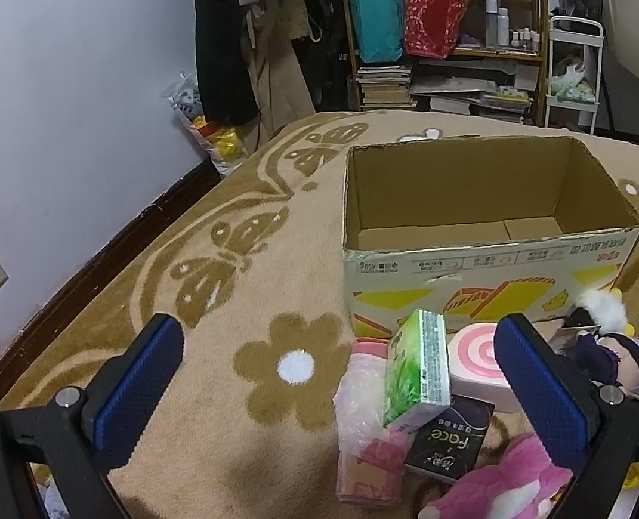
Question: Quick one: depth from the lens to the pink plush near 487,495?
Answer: roughly 15.1 cm

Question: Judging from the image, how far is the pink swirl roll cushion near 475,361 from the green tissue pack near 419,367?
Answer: roughly 4.4 cm

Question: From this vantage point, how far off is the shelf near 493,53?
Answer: roughly 97.0 cm

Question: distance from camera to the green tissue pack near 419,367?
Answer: roughly 22.3 cm

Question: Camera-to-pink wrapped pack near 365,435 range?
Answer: roughly 23.3 cm

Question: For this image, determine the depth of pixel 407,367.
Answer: roughly 23.0 cm

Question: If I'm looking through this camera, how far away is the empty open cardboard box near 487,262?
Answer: roughly 23.4 cm

